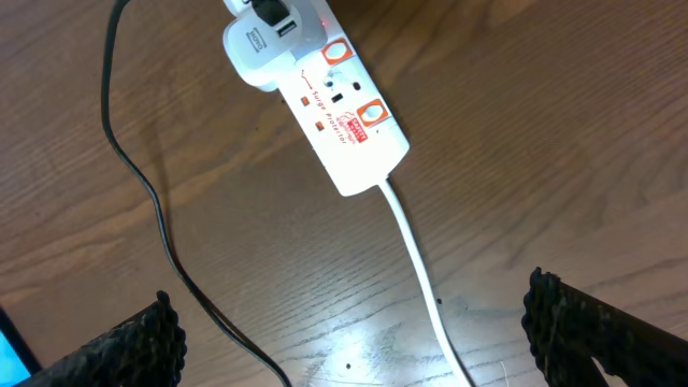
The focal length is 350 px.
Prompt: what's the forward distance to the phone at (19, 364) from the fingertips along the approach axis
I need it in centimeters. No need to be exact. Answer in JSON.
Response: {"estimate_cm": 16}

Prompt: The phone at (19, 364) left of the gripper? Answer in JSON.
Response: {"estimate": true}

